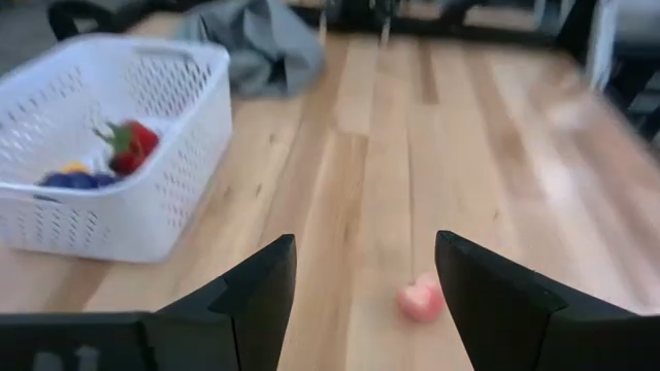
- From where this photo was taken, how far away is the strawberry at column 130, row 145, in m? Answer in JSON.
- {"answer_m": 0.299}
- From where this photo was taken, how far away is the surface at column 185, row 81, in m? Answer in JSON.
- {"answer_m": 0.337}
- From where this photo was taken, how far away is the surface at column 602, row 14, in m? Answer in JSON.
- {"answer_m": 0.490}
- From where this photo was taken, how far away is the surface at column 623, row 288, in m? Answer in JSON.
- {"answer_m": 0.250}
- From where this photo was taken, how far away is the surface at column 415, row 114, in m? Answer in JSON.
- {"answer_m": 0.406}
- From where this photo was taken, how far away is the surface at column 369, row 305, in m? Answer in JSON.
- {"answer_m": 0.230}
